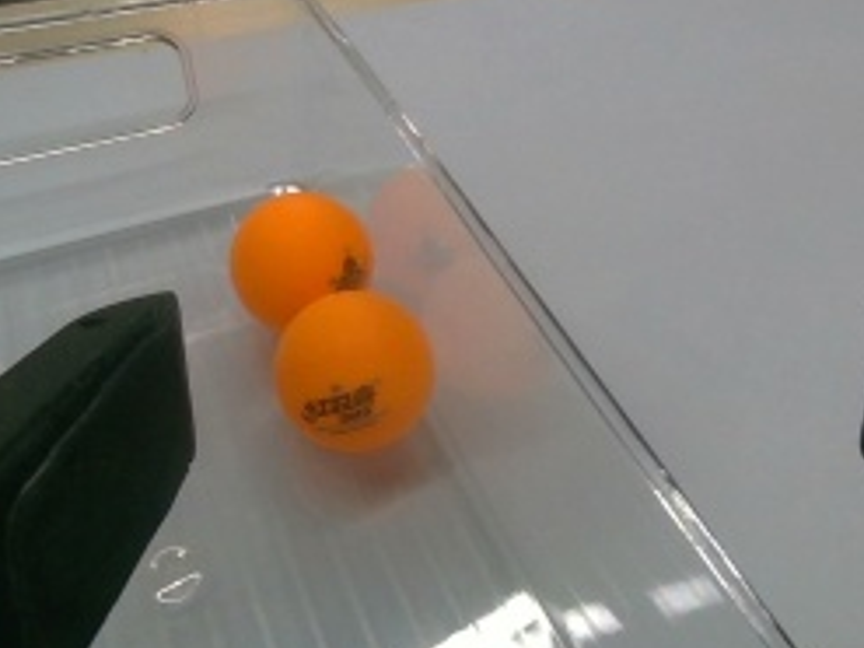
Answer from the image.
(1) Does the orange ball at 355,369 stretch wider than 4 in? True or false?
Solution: False.
